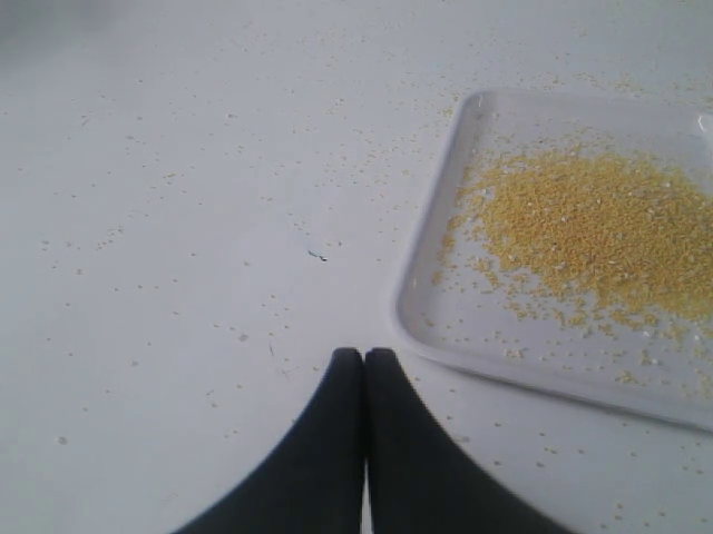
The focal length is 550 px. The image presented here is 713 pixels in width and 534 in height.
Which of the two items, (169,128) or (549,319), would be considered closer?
(549,319)

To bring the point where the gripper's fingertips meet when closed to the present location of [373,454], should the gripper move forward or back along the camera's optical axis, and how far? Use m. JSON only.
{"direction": "back", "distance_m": 0.031}

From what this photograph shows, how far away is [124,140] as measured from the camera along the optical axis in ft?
1.40

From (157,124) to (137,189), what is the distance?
8.7cm

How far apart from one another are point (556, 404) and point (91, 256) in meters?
0.27

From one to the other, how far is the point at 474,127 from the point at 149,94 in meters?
0.28

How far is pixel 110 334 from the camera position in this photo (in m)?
0.29

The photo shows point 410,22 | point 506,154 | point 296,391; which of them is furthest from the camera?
point 410,22

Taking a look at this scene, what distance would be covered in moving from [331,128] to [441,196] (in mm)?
119

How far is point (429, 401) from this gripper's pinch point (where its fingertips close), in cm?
14.7

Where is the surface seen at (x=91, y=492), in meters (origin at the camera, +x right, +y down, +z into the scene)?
(-0.111, 0.105, 0.233)

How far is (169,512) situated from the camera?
0.23m

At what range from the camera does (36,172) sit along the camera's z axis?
0.40 meters

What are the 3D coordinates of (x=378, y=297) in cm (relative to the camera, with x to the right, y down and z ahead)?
(1.3, 3.0, 30.1)

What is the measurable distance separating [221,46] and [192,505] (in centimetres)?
44.0

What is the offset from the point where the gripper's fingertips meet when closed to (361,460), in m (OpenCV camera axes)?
(-0.001, 0.005, -0.027)

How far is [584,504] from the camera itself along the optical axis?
0.726 feet

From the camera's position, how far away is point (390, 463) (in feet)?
0.25

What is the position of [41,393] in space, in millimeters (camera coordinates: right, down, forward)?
(-151, 73, 268)

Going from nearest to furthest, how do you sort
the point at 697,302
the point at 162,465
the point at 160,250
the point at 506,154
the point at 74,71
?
the point at 162,465, the point at 697,302, the point at 160,250, the point at 506,154, the point at 74,71

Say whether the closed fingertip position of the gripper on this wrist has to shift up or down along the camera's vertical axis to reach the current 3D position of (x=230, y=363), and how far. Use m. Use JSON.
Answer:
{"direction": "down", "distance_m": 0.029}

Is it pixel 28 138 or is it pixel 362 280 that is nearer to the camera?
pixel 362 280

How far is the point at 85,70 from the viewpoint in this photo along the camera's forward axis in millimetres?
516

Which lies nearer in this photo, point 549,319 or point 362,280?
point 549,319

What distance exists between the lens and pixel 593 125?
16.02 inches

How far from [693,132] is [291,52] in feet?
1.13

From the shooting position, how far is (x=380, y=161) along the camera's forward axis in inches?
15.40
